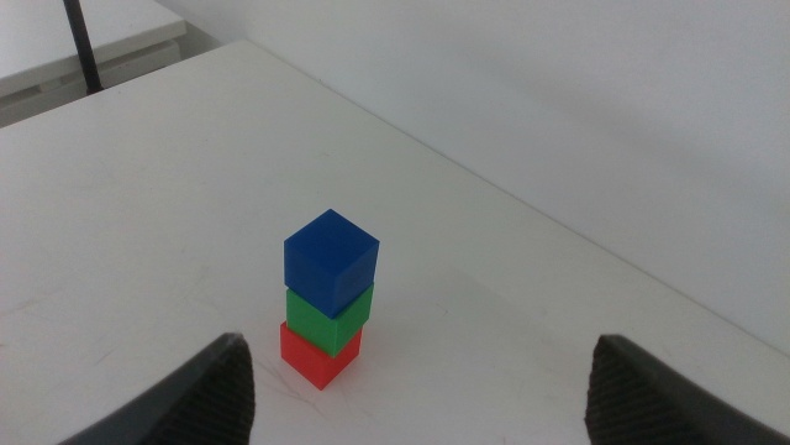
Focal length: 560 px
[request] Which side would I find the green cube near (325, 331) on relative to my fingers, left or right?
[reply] Horizontally, the green cube near (325, 331) is offset from the gripper to the left.
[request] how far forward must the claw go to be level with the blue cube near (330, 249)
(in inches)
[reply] The forward offset of the blue cube near (330, 249) from the gripper's fingertips along the gripper's axis is 10.8 in.
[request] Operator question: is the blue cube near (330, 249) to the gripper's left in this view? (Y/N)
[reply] Y.
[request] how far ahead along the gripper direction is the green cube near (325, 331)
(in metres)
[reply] In the pointing direction, the distance still to close between the jaws and the green cube near (325, 331) is 0.279 m.
